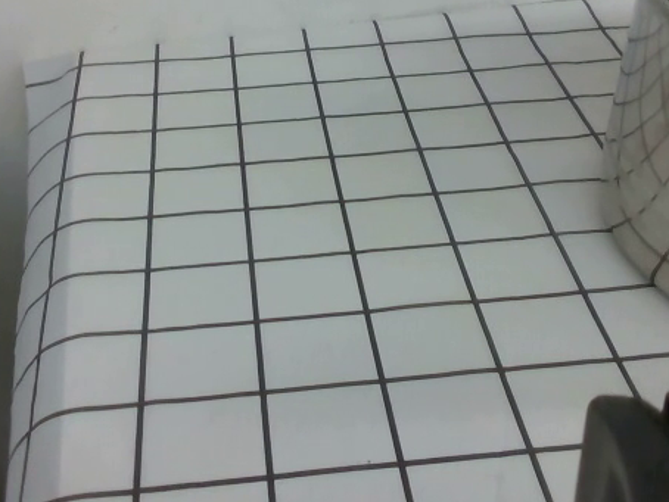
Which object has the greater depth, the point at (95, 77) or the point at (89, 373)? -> The point at (95, 77)
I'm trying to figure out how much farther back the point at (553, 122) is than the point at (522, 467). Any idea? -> 18.1 centimetres
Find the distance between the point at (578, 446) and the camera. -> 35.0 centimetres
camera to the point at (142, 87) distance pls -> 55.8 centimetres
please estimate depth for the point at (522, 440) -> 35.2 centimetres
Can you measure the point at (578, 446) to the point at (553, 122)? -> 23.2 centimetres
